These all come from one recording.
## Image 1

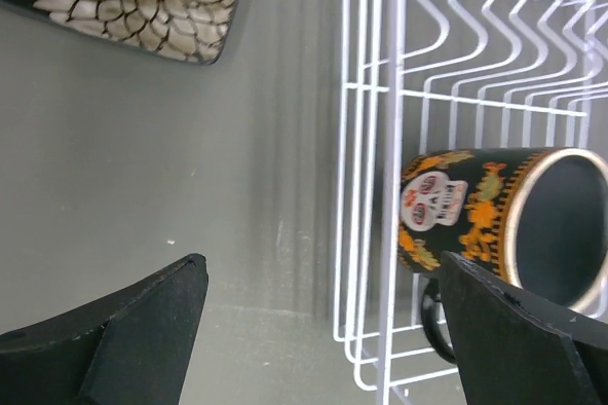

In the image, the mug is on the right.
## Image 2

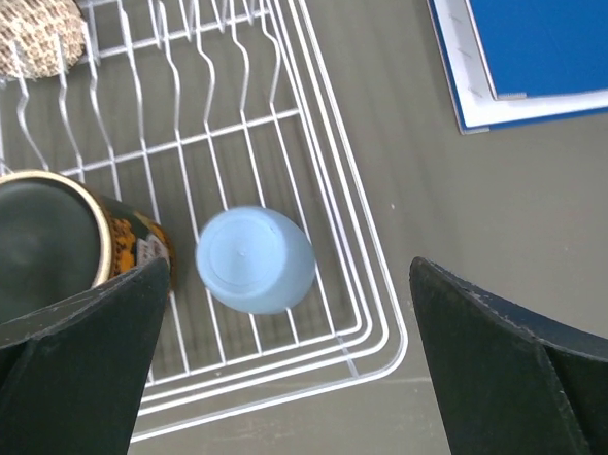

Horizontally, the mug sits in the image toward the left.
